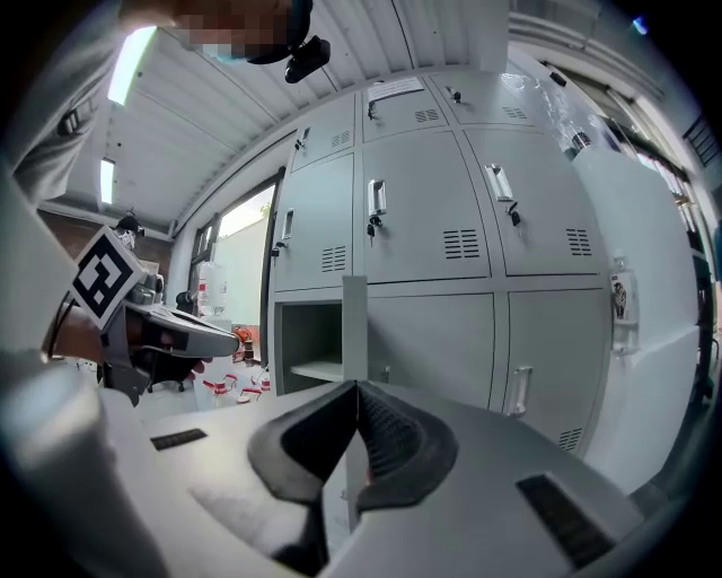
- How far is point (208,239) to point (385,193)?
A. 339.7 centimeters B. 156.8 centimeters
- A. 339.7 centimeters
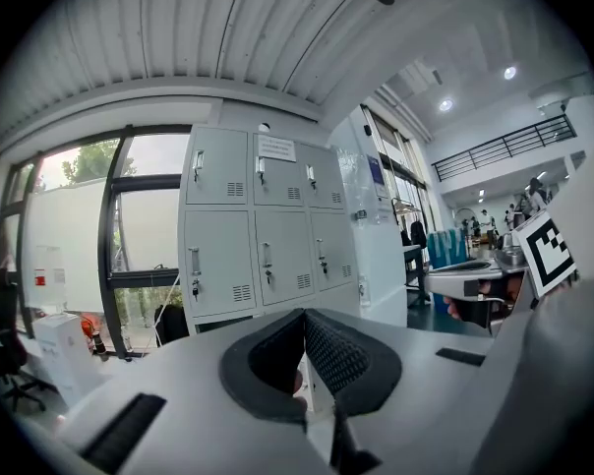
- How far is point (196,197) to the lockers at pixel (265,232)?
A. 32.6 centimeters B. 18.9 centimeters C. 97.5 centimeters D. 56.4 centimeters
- A. 32.6 centimeters
